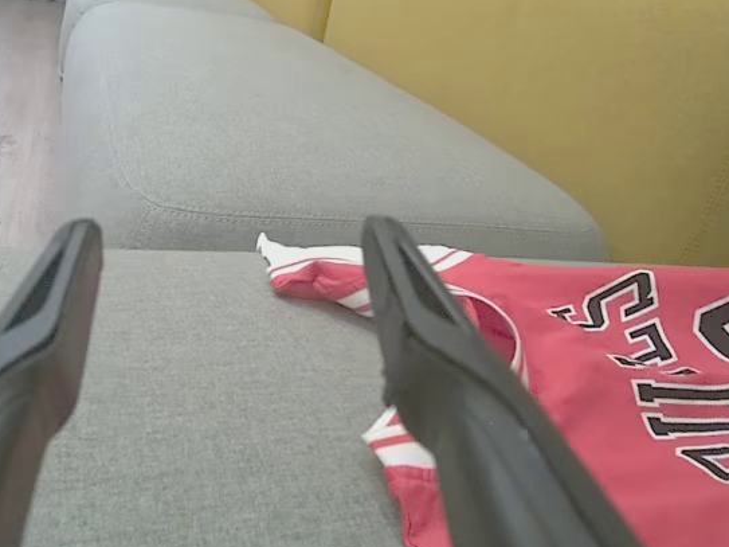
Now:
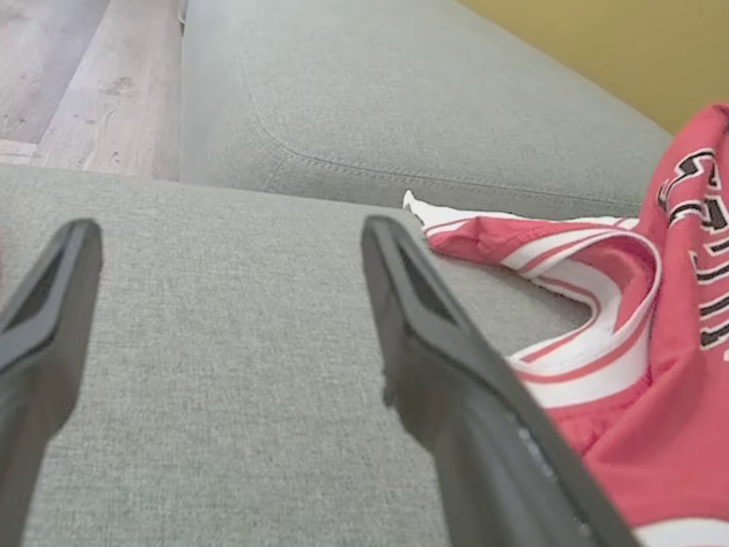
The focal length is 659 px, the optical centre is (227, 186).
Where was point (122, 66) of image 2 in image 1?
[3, 124]
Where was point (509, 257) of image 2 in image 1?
[348, 297]
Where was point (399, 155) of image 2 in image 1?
[257, 198]
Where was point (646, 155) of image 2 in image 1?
[486, 177]
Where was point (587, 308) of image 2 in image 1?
hidden
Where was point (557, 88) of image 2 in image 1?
[408, 121]
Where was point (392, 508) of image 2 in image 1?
out of view
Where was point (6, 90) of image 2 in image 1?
out of view
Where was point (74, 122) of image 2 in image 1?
out of view
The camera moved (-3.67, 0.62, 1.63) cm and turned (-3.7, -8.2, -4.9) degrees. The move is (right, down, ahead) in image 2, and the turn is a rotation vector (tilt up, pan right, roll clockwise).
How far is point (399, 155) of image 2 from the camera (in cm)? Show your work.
Match in image 1: (257, 198)
Lens distortion: small
Corrected for the turn = (257, 198) rotated by (3.7, 8.2, 4.9) degrees = (353, 162)
Shift in x = 353 - 399 = -46 px
Pixels from centre = 353 - 227 = 126 px
Depth = (focal length · move right - pixels from centre · move ahead) / shift = (659 · (-3.67) - 126 · 1.63) / (-46) = (-2418.53 - 205.38) / (-46) = -2623.91 / (-46) = 57.0 cm
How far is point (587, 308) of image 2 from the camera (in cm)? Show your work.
Match in image 1: hidden, so can't triangulate
Estimated depth ≈ 31.9 cm
